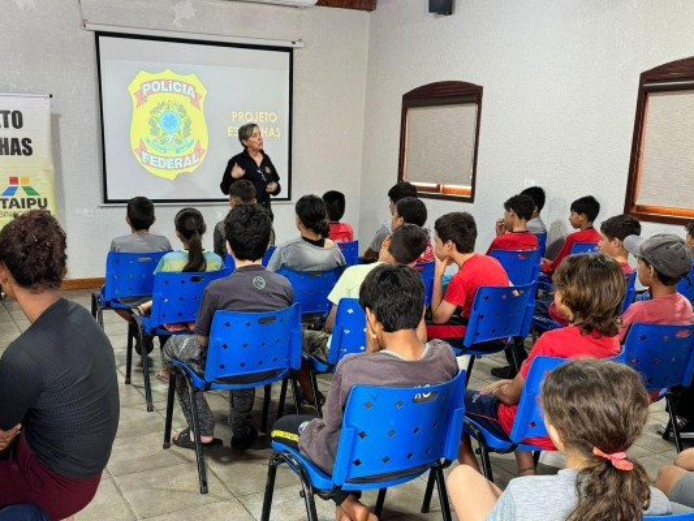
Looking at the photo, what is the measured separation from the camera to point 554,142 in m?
5.62

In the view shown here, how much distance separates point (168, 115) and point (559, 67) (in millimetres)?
3815

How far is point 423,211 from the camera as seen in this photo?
4.03 metres

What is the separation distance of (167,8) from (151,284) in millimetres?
3794

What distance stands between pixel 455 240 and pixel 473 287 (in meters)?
0.26

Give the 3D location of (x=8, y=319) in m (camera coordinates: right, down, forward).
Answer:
(-2.84, 0.50, 4.97)

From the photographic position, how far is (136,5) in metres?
6.06

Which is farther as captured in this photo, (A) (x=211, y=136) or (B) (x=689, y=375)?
(A) (x=211, y=136)

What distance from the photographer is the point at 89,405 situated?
155 centimetres

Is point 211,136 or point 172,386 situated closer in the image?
point 172,386

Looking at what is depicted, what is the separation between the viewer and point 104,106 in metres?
6.06

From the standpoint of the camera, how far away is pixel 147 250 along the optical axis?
3.79 m

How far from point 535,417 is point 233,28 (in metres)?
5.76

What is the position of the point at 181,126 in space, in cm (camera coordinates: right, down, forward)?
(-178, -144, 653)

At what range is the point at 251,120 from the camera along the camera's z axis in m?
6.90

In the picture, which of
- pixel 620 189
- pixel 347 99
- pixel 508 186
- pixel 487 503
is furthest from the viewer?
pixel 347 99

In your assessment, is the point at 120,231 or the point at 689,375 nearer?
the point at 689,375

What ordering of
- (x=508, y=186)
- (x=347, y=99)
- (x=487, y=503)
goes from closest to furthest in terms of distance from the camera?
(x=487, y=503) → (x=508, y=186) → (x=347, y=99)

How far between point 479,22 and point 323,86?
77.5 inches

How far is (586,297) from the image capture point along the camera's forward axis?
7.08 ft

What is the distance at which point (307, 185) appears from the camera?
7.49m

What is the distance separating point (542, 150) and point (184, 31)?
3.76 metres

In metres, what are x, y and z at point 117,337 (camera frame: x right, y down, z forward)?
(-1.78, 0.60, 4.66)
